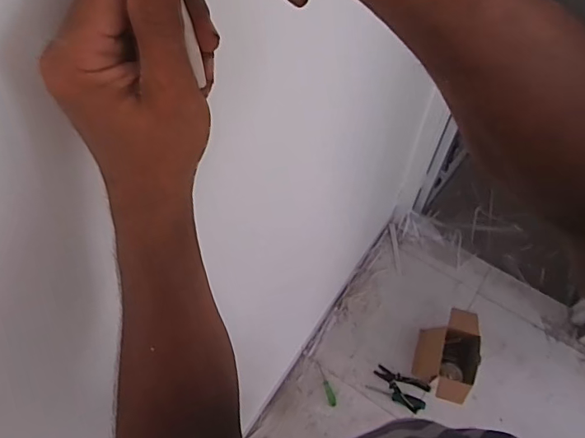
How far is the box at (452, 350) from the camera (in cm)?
141.3
